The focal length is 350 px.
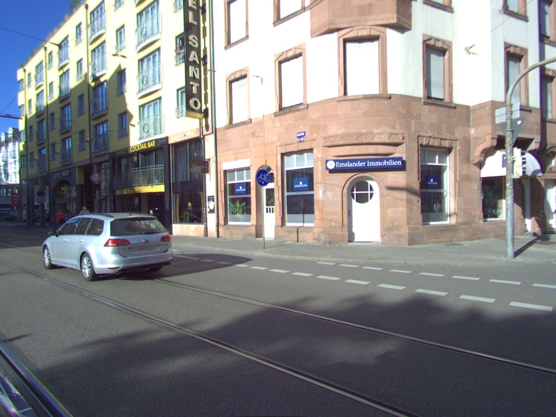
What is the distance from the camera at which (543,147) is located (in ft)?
52.6

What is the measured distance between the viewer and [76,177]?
92.3ft

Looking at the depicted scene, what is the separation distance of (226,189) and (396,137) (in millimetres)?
8004

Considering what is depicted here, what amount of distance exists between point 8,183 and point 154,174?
76.3 meters

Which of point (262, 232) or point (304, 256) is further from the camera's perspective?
point (262, 232)

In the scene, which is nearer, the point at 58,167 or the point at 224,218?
the point at 224,218

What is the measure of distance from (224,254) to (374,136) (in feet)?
21.1

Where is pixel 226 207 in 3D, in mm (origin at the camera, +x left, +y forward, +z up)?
(2458, 16367, 55)

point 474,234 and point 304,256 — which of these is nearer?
point 304,256

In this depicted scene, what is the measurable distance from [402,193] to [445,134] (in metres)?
3.03

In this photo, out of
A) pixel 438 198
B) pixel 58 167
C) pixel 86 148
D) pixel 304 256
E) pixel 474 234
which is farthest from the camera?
pixel 58 167

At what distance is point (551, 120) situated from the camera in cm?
1618

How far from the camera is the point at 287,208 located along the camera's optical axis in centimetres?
1431

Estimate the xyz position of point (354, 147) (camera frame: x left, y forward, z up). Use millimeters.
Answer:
(-2692, 12185, 2066)

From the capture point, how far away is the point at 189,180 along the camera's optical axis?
59.5 feet

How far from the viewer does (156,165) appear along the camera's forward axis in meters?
20.5

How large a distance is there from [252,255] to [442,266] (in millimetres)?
5649

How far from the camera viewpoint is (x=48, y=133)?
3232 centimetres

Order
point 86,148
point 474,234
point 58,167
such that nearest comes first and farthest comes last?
point 474,234
point 86,148
point 58,167

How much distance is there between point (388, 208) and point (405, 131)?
2691 mm

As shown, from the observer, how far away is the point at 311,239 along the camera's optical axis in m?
12.9

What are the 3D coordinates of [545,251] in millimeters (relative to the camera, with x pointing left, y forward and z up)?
(-8462, 11144, -1321)

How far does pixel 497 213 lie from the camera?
1526 cm
